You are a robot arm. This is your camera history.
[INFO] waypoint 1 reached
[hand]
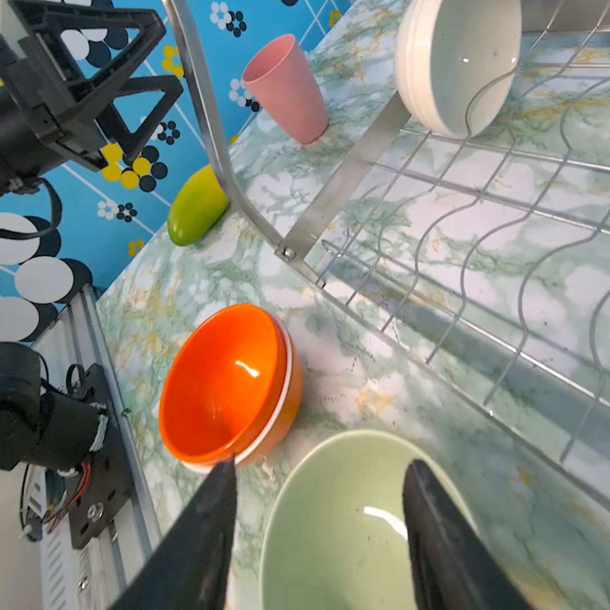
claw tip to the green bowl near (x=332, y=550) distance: 17 centimetres
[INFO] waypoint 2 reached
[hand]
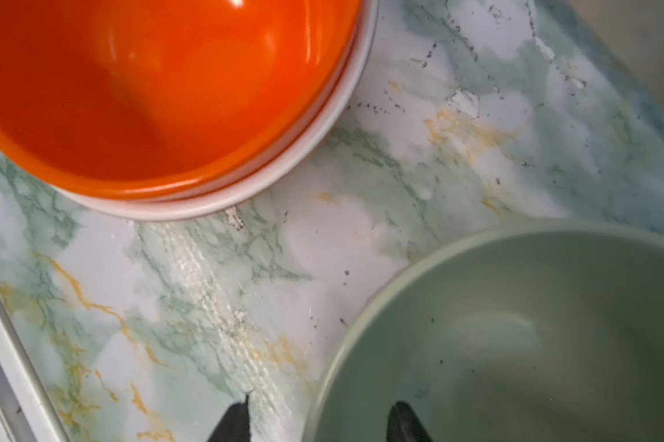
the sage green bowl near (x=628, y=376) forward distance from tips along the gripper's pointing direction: 2 centimetres
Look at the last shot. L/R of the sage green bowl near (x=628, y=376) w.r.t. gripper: Right
